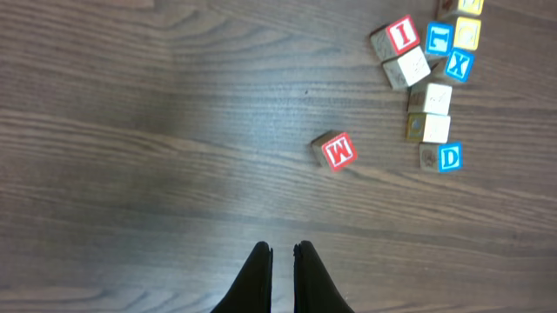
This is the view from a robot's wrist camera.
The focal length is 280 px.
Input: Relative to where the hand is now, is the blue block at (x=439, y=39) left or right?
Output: right
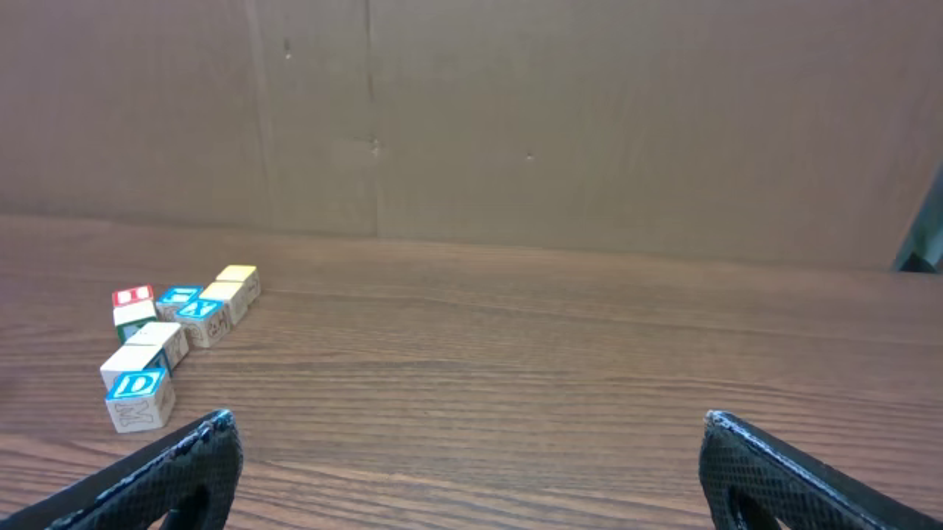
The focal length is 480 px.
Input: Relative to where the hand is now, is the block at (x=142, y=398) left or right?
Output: left
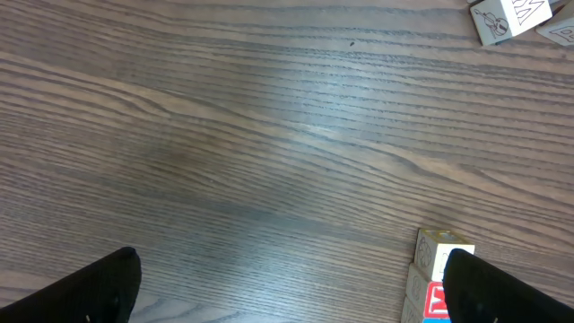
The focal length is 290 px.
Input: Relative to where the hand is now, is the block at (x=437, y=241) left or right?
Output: right
